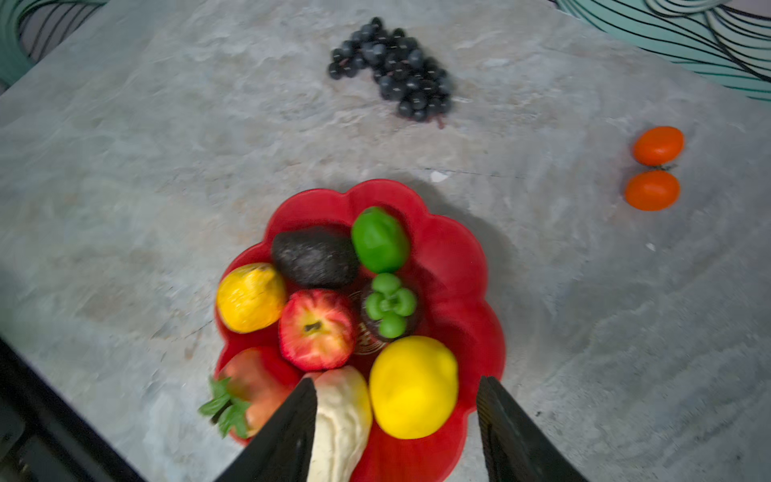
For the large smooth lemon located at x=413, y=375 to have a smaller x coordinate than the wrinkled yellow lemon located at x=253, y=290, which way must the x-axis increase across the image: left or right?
left

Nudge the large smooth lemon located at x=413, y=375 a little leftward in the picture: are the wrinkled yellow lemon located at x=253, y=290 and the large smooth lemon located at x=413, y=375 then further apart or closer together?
closer together

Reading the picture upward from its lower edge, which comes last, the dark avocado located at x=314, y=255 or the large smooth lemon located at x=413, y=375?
the dark avocado

